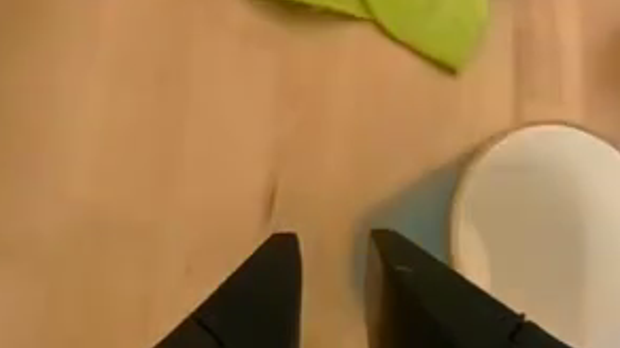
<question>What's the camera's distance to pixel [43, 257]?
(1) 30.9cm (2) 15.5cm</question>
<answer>(1) 30.9cm</answer>
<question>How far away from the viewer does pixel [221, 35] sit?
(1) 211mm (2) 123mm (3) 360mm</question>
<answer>(3) 360mm</answer>
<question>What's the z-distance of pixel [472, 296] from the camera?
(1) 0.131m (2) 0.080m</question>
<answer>(2) 0.080m</answer>
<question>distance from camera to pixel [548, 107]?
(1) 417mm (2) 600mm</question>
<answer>(1) 417mm</answer>
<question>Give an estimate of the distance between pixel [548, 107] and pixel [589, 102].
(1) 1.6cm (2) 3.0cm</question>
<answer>(2) 3.0cm</answer>
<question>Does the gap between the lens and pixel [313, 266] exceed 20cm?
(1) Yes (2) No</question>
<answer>(1) Yes</answer>
